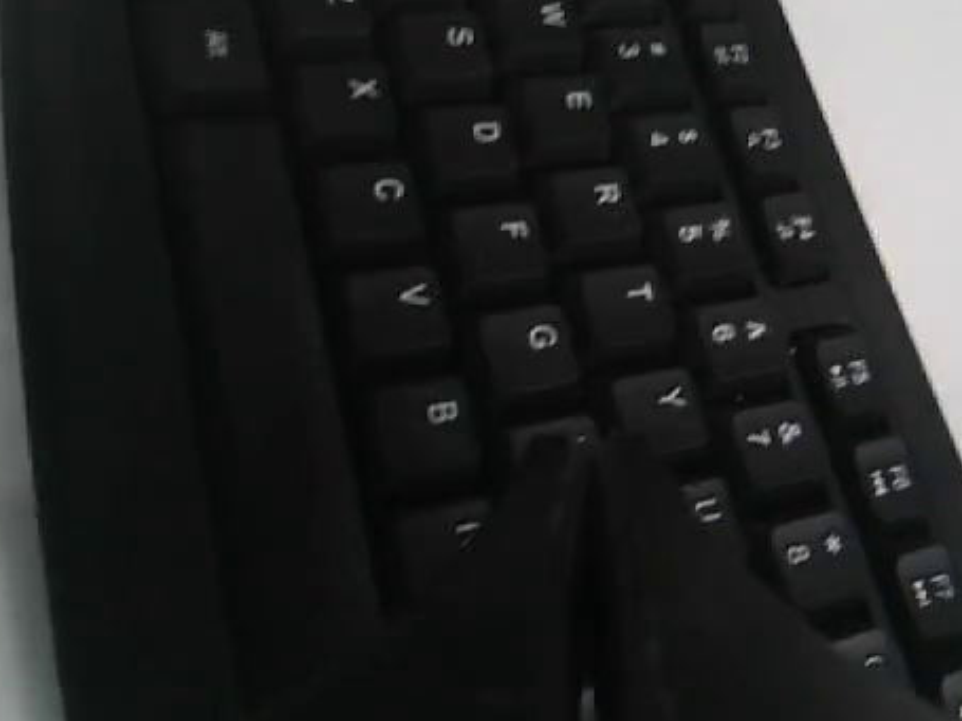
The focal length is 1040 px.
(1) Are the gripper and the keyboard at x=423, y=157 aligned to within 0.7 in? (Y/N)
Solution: N
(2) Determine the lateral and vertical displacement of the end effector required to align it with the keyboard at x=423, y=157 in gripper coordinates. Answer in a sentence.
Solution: To center the keyboard at x=423, y=157 on the tool axis, the gripper moves 2.6 cm to the left and 3.2 cm up.
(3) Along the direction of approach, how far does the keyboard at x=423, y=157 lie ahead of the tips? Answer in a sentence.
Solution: The approach depth from the fingertips to the keyboard at x=423, y=157 is about 6.5 cm.
